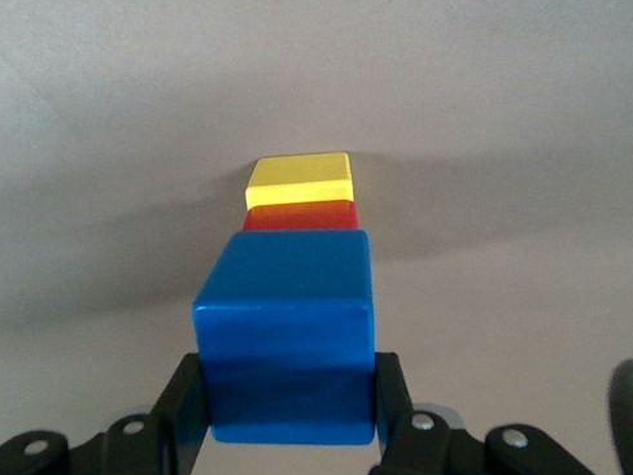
1. Suppose the picture is drawn on a screen starting at its top row. Which shows up first, the blue block at pixel <284, 327> or the yellow block at pixel <298, 182>?
[A] the yellow block
[B] the blue block
A
2. With focus locked on the yellow block at pixel <298, 182>, does the blue block at pixel <284, 327> sit behind the focus or in front of the focus?
[A] behind the focus
[B] in front of the focus
B
